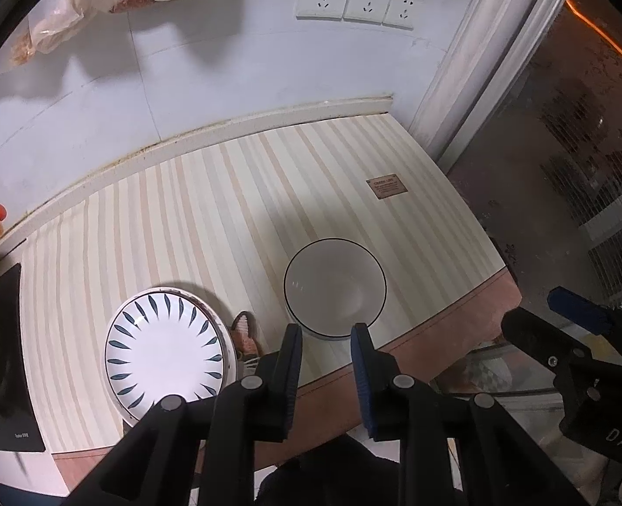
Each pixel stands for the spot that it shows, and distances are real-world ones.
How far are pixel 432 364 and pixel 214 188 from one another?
19.84 inches

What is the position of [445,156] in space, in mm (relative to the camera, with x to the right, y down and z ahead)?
(379, -279, 666)

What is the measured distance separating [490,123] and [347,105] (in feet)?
1.23

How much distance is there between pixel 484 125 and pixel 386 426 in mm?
727

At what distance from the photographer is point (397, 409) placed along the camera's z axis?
6.7 cm

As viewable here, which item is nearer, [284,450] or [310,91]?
[284,450]

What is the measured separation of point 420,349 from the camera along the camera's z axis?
15.57 inches

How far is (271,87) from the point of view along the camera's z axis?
493mm

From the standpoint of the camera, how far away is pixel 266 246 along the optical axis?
455 mm

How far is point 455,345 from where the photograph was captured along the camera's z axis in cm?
40.5

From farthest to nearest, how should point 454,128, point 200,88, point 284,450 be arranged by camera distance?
1. point 454,128
2. point 200,88
3. point 284,450

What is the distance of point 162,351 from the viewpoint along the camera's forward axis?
1.077 feet

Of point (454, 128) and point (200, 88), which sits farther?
point (454, 128)

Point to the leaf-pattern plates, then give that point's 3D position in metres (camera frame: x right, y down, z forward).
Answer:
[167,355], at (-0.206, 0.144, 0.327)

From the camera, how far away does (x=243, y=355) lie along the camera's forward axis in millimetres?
355

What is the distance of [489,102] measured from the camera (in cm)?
47.0

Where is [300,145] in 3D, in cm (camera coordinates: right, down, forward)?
(-2.6, -23.7, 56.3)

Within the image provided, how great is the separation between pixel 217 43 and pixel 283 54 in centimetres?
13.5
